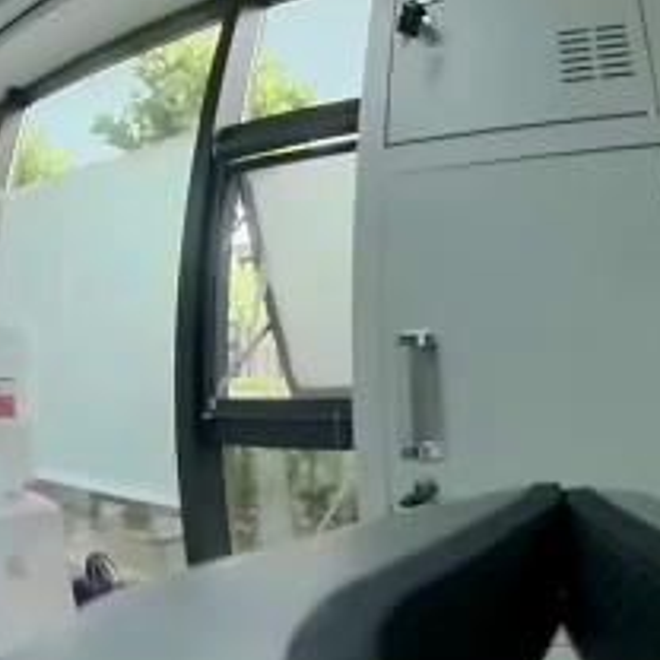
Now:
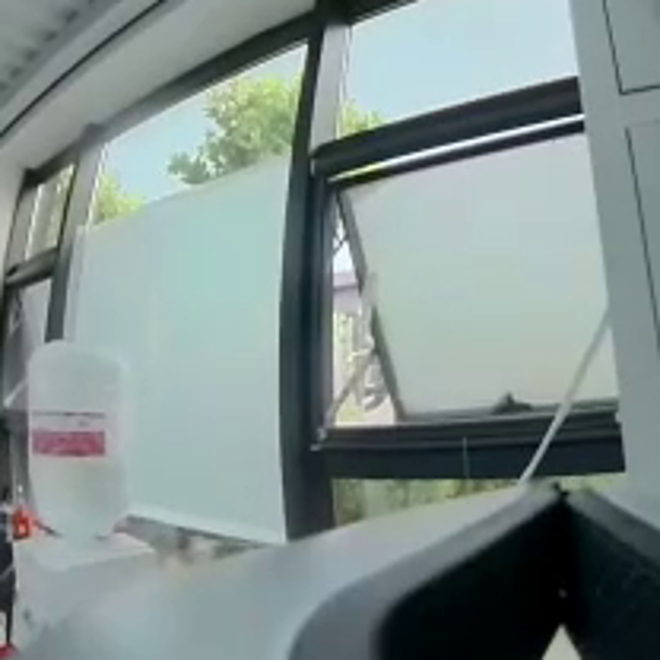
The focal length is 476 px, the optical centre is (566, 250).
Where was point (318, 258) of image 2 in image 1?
[216, 237]
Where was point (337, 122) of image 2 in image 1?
[246, 102]
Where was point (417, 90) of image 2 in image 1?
[321, 79]
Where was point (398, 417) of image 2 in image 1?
[288, 389]
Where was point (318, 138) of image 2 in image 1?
[223, 120]
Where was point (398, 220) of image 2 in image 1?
[291, 203]
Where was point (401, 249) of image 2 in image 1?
[293, 230]
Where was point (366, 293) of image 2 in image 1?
[262, 270]
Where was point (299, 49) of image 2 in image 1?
[215, 28]
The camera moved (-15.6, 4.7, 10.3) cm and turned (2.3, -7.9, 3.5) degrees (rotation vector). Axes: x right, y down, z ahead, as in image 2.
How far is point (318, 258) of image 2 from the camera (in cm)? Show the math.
In image 1: (216, 237)
Lens distortion: too large to triangulate
Estimated depth ≈ 124.9 cm
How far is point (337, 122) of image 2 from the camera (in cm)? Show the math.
In image 1: (246, 102)
Lens distortion: too large to triangulate
Estimated depth ≈ 142.5 cm
